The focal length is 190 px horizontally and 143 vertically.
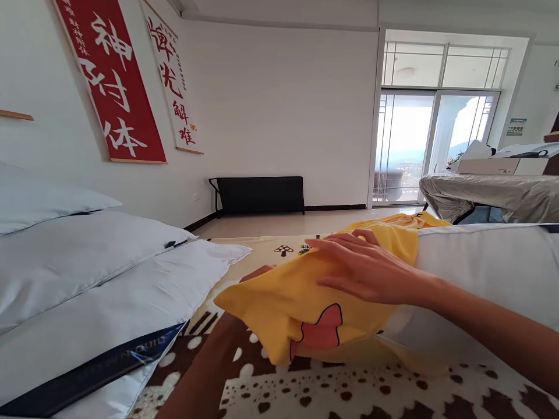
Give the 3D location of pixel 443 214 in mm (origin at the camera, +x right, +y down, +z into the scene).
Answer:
(1577, 66, 1545)

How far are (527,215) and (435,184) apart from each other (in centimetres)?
64.3

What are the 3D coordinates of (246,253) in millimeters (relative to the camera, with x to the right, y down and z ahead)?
(-141, 261, 894)

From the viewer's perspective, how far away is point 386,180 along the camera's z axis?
9.171 ft

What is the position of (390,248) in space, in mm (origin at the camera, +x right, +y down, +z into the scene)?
(173, 81, 266)

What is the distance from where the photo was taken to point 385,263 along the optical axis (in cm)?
18.4

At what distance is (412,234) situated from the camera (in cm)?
28.4

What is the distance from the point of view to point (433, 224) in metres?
0.730

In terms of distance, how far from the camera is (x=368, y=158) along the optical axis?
2393 mm

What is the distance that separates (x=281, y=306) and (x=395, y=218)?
76.8cm

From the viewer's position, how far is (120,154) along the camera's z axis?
143.3 cm

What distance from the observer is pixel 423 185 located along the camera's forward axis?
4.745ft

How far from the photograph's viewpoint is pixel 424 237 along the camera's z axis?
10.74 inches

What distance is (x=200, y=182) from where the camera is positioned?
2.306 m

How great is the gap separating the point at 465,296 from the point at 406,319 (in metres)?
0.129

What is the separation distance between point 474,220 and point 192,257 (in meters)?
2.515

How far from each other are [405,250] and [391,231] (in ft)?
0.143

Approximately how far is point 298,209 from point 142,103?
1857mm
